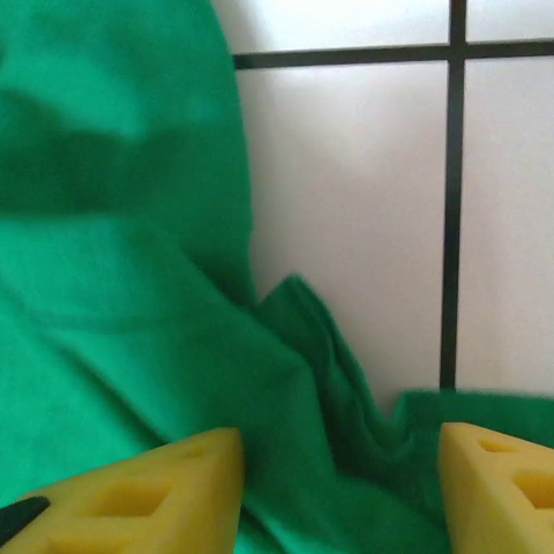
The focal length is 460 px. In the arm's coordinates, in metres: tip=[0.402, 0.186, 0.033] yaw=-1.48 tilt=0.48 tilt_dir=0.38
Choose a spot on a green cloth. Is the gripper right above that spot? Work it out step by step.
Green cloth: at (118, 335)
Spot straight below the gripper: (349, 425)
Offset right in the picture: about -0.051 m
Offset up in the picture: about 0.023 m
Picture right, in the arm's axes = (cos(yaw), sin(yaw)) = (cos(-1.48), sin(-1.48)) = (0.091, -0.996)
Picture up, in the arm's axes = (-sin(yaw), cos(yaw)) = (0.996, 0.091)
Move = offset right * picture right + offset up * picture up = -0.051 * (0.091, -0.996) + 0.023 * (0.996, 0.091) = (0.018, 0.053) m
New position = tip + move = (0.402, 0.186) + (0.018, 0.053) = (0.420, 0.239) m
Distance to move = sqrt(0.018^2 + 0.053^2) = 0.056 m
Lined up (within 0.02 m)? 0.056 >= 0.02, so no
